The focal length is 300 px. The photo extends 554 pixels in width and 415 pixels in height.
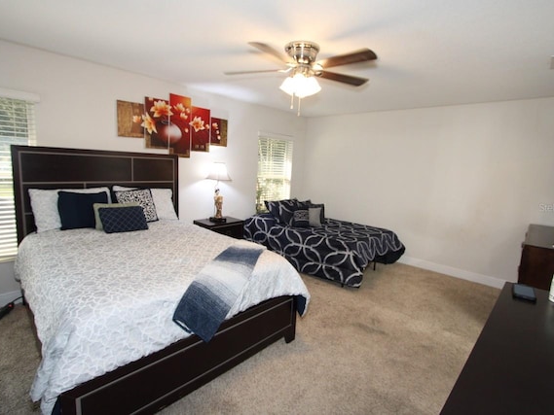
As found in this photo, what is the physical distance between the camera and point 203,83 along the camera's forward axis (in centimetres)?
370

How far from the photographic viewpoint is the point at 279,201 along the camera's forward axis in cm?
481

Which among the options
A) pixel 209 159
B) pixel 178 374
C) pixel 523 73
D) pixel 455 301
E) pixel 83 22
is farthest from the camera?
pixel 209 159

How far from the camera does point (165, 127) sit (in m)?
3.77

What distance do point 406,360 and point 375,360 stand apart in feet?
0.85

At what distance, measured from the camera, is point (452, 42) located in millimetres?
2167

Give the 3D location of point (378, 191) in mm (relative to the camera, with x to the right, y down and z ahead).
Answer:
(1702, -262, 4985)

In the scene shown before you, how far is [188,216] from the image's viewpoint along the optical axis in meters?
4.23

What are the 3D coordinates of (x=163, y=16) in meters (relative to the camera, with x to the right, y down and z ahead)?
(-0.78, -1.32, 2.02)

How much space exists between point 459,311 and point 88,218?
3995mm

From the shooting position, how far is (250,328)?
219 centimetres

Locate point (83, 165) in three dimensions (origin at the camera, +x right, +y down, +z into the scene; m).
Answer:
(-2.06, -0.45, 3.12)

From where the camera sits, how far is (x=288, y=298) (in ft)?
8.09

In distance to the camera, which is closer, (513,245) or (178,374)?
(178,374)

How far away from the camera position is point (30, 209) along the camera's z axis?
2.82 metres

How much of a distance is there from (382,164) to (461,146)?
1.14 m

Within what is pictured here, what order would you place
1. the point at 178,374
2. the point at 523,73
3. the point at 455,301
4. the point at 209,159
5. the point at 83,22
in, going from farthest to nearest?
the point at 209,159
the point at 455,301
the point at 523,73
the point at 83,22
the point at 178,374

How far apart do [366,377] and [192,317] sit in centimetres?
138

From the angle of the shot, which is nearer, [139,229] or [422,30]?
[422,30]

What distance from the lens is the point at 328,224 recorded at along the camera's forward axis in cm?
492

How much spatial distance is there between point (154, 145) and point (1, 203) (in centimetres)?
160

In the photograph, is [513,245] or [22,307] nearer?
[22,307]

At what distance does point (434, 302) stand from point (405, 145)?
2.42 m
